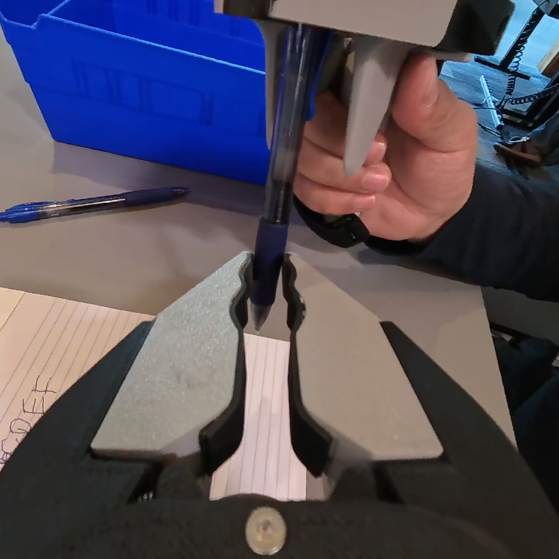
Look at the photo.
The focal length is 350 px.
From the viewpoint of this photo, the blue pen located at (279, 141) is 11.2 centimeters away.
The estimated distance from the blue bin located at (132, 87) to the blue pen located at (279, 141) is 21.0 centimeters.
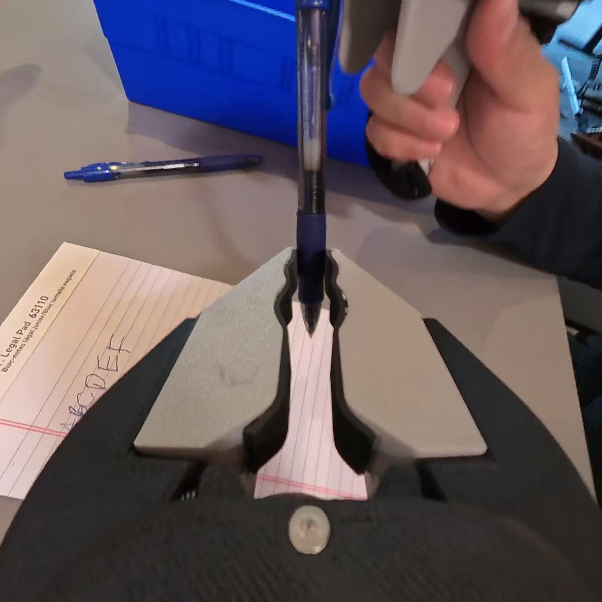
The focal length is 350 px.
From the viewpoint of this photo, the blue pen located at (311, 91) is 10.3 centimeters away.
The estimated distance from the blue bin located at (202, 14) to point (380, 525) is 29.6 centimeters.
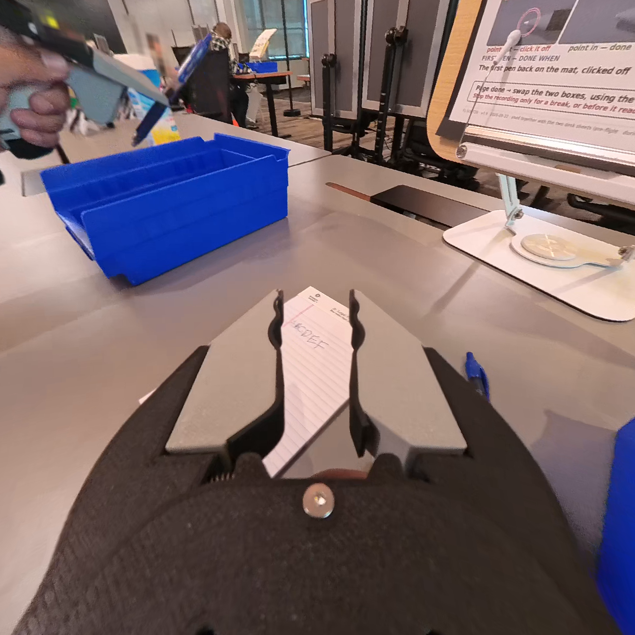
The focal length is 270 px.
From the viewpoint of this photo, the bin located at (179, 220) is 33.4 centimeters away.
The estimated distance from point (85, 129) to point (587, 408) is 166.0 centimeters.
